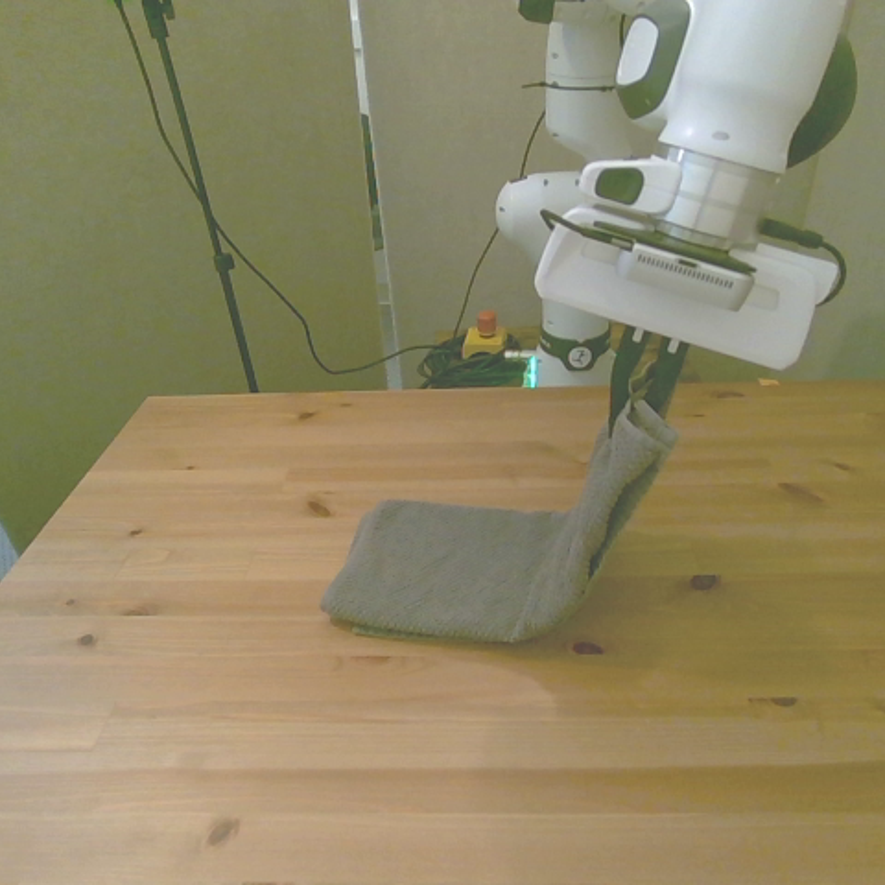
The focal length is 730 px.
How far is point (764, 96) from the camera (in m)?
0.439
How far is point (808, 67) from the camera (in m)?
0.434
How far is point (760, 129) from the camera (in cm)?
45.0
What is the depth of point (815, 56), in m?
0.433
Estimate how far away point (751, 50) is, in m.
0.430
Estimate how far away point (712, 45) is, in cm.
44.4
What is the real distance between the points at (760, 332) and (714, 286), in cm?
4.6
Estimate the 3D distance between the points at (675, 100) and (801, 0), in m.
0.089
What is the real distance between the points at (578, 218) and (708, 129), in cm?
10.0
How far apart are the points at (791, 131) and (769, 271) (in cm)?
8.8
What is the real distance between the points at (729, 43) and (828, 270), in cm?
16.5
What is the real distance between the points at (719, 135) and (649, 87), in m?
0.075
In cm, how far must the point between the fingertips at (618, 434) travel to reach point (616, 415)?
2.3
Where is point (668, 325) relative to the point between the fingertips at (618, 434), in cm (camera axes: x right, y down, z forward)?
2.3, -7.9, -6.3
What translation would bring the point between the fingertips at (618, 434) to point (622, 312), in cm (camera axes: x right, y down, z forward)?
-0.9, -8.9, -5.8
